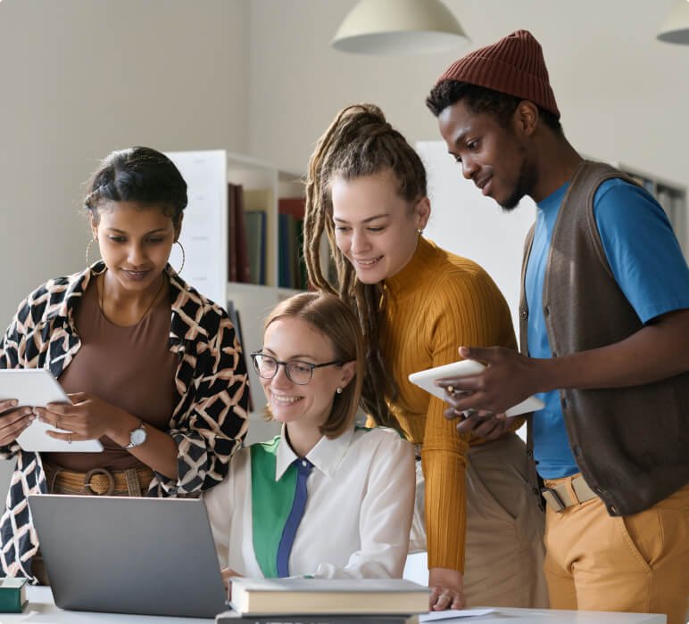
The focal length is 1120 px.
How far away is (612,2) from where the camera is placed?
5.25m

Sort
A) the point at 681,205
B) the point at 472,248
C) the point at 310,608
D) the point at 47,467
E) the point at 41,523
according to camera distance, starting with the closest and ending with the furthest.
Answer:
the point at 310,608
the point at 41,523
the point at 47,467
the point at 472,248
the point at 681,205

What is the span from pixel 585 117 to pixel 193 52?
1895mm

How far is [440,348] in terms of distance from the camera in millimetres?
2012

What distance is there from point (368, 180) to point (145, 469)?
66 cm

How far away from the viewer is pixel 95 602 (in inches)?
68.4

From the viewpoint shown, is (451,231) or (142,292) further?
(451,231)

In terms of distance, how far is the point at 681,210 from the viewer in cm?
526

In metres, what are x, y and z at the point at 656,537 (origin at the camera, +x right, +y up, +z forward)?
(0.49, -0.36, 1.76)

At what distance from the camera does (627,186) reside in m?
1.79

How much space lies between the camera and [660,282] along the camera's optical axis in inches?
67.7

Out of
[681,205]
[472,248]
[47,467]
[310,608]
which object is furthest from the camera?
[681,205]

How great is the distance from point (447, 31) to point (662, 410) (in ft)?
8.96

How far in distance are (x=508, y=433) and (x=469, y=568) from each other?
279 mm

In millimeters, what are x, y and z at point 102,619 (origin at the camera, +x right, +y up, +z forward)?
(-367, -466, 1702)

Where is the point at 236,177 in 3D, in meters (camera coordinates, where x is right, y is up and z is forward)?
(-0.43, 0.53, 4.46)

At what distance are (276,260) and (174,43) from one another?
1.42m

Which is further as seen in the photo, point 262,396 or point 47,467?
point 262,396

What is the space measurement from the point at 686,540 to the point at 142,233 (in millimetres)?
1069

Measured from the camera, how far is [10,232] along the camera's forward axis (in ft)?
13.7

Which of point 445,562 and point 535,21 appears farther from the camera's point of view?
point 535,21

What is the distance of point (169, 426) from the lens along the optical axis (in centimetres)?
206

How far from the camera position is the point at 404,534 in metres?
1.91
